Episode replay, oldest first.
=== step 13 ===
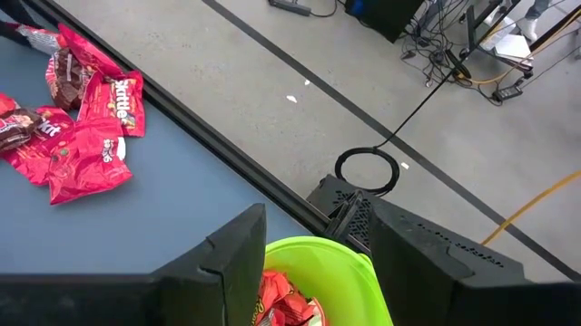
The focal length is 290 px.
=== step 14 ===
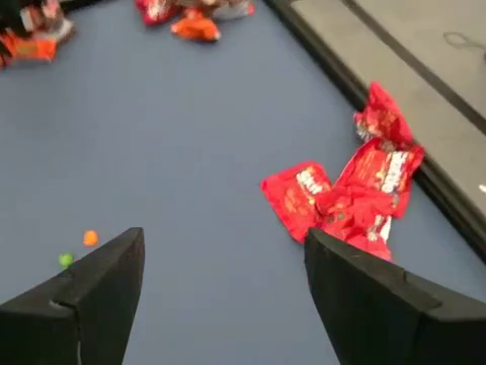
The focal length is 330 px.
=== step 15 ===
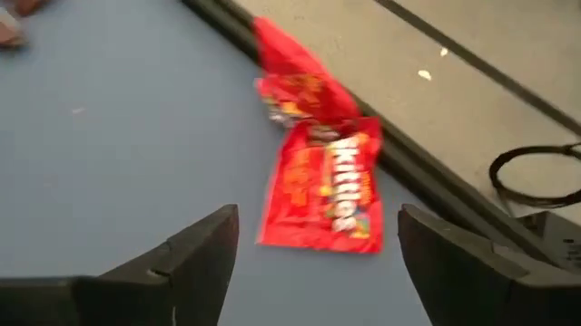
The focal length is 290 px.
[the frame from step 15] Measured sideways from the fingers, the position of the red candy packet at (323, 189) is 0.7 cm to the right.
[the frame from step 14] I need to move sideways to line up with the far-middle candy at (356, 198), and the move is 14.7 cm to the right.
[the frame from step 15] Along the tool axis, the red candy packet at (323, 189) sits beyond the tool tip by 5.7 cm.
